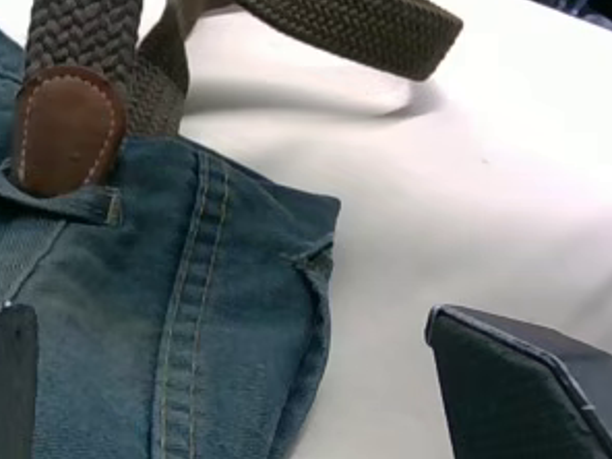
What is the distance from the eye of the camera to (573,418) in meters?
0.070

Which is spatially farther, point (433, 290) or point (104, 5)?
point (433, 290)

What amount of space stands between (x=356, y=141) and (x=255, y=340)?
0.576 ft

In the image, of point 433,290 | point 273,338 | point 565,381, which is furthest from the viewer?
point 433,290

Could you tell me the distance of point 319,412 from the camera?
0.755 feet

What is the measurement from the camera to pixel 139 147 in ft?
0.833

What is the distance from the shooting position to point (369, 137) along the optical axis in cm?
38.4

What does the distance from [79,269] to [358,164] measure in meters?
0.173

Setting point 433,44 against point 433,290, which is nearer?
point 433,290

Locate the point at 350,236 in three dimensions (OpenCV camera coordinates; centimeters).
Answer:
(1.5, 0.3, 31.1)

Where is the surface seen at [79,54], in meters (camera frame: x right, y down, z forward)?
(-0.066, -0.051, 0.236)

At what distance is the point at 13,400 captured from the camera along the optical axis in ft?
0.246

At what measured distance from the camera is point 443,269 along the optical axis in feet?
1.035

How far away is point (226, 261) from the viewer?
0.784ft

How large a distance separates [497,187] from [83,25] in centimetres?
21.8

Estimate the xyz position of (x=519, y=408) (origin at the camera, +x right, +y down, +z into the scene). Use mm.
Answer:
(19, 17, 78)

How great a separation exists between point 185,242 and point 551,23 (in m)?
0.486

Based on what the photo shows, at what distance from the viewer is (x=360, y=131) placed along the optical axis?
386 mm

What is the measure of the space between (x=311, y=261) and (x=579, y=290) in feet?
0.450

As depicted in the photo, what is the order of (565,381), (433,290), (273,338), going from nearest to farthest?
(565,381) → (273,338) → (433,290)

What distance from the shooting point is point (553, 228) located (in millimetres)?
378
